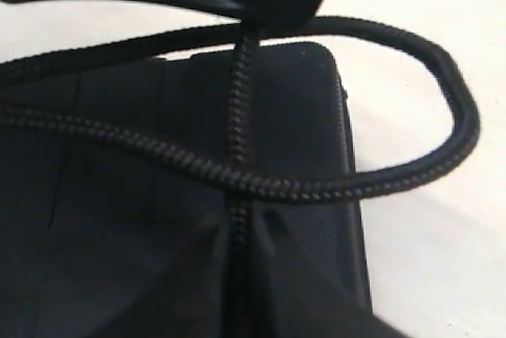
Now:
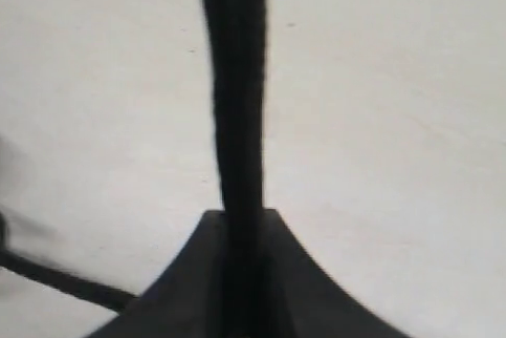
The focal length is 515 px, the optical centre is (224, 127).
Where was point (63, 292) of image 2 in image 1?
out of view
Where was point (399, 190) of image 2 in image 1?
out of view
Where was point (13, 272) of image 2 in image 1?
out of view
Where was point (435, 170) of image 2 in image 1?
out of view
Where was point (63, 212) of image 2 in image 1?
out of view
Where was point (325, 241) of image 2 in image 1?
out of view
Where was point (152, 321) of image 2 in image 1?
on the gripper
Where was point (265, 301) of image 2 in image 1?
on the gripper
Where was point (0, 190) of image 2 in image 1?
out of view
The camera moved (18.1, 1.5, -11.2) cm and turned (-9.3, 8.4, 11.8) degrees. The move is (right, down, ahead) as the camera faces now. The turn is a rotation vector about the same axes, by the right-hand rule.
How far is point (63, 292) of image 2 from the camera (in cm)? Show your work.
Same point in image 1: out of view, so can't triangulate
Depth ≈ 31.0 cm
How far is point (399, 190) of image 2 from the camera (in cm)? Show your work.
Same point in image 1: out of view, so can't triangulate
Depth ≈ 29.9 cm
